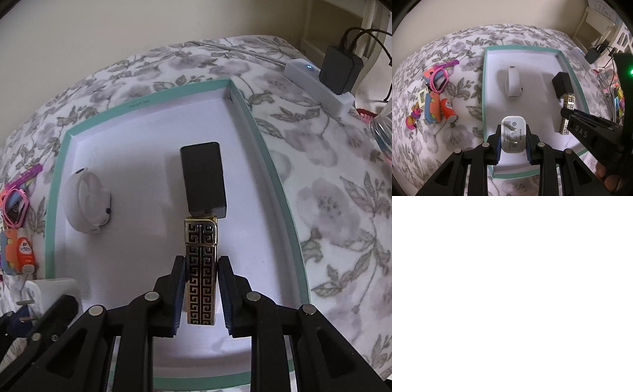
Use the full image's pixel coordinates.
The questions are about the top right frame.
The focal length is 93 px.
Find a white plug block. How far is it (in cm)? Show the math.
Pixel: (513, 132)
Edge pixels: (501, 134), (526, 134)
Size in pixels = 526 - 501 = 25 px
Physical size: about 2.7 cm
Distance from the camera = focal length * physical size / size in pixels = 93 * 2.7 / 25 = 10.0 cm
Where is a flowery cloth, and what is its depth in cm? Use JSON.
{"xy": [464, 135], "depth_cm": 16.0}
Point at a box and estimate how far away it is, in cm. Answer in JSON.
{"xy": [484, 84], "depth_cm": 17.3}
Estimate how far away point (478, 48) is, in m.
0.248
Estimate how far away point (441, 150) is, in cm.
14.0
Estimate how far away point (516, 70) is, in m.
0.162
